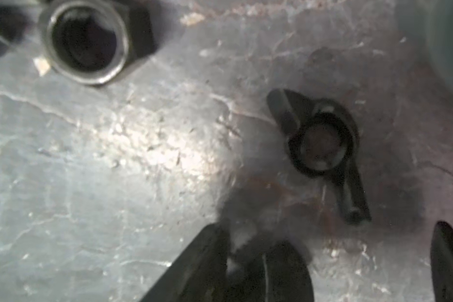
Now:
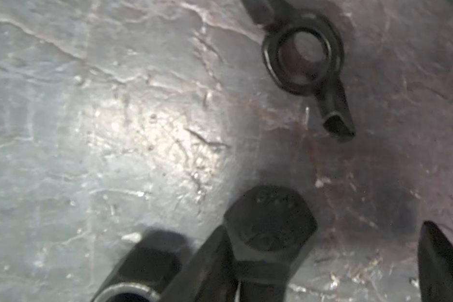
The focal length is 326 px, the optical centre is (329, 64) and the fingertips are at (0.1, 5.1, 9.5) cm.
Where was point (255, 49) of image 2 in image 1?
[276, 135]
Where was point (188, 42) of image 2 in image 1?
[215, 128]
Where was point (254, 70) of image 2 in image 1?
[275, 152]
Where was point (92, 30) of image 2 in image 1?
[128, 119]
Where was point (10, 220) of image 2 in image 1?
[46, 289]
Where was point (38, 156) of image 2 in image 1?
[75, 231]
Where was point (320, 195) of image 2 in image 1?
[336, 264]
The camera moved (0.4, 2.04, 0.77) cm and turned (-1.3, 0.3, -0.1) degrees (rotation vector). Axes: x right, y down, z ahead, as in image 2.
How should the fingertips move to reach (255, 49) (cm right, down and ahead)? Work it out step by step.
Same point in image 1: (276, 135)
Lens distortion: small, but non-square pixels can throw off triangulation
Depth ≈ 8.8 cm
Right of the camera = (x - centre x) · depth / focal length = (255 - 329) · 8.8 / 326 = -2.0 cm
Down from the camera = (y - centre y) · depth / focal length = (49 - 64) · 8.8 / 326 = -0.4 cm
Offset = (right, down, depth) - fingertips = (-2.0, -0.4, 8.8) - (0.1, 5.1, 9.5) = (-2.1, -5.5, -0.7) cm
Would the fingertips close on that exact spot? no
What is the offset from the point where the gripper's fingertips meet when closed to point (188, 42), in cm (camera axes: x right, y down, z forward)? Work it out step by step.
Same point in image 1: (215, 128)
Lens distortion: small
With the camera's turn undone = (215, 128) rotated by (1.3, -0.3, 0.1) degrees = (213, 120)
Shift in y = 120 - 42 = 78 px
Pixels from centre = 120 - 64 = 56 px
Depth = (focal length · move down - pixels from centre · move ahead) / shift = (326 · 2.04 - 56 · 0.77) / 78 = (665.04 - 43.12) / 78 = 621.92 / 78 = 8.0 cm
Right of the camera = (x - centre x) · depth / focal length = (188 - 329) · 8.0 / 326 = -3.5 cm
Down from the camera = (y - centre y) · depth / focal length = (42 - 64) · 8.0 / 326 = -0.5 cm
Offset = (right, down, depth) - fingertips = (-3.5, -0.5, 8.0) - (0.1, 5.1, 9.5) = (-3.6, -5.6, -1.5) cm
Would the fingertips close on that exact spot? no
